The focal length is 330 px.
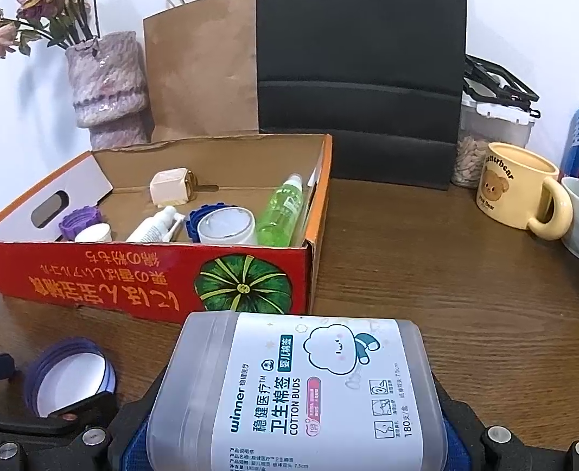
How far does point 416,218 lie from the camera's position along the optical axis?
33.6cm

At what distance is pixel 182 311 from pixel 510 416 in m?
0.219

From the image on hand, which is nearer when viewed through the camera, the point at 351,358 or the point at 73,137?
the point at 351,358

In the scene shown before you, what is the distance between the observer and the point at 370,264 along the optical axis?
10.63 inches

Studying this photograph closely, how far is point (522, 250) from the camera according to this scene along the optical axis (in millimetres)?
284

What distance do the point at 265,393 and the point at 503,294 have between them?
0.772 feet

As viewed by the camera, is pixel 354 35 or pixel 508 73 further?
pixel 508 73

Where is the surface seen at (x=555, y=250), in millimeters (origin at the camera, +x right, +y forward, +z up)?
(294, 284, -6)

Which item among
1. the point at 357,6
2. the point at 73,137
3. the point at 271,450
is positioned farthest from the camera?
the point at 73,137

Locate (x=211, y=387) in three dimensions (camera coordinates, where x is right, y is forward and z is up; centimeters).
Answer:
(-2.2, 8.4, -4.2)

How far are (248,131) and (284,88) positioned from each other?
0.096 m

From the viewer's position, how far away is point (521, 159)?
339mm

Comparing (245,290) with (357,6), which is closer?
(245,290)

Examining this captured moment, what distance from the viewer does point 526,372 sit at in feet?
0.543

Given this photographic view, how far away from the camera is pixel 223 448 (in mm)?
70

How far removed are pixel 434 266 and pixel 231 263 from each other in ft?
0.586

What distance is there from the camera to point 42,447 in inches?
3.42

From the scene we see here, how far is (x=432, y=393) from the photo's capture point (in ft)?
0.271

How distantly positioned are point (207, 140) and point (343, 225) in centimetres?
18.9

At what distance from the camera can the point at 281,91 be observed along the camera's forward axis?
1.290 ft

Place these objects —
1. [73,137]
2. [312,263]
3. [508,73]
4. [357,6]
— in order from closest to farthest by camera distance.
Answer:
[312,263], [357,6], [508,73], [73,137]

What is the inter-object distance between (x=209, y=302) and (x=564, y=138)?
59.9 centimetres

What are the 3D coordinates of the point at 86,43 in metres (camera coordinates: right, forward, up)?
(-0.305, 0.377, 0.304)
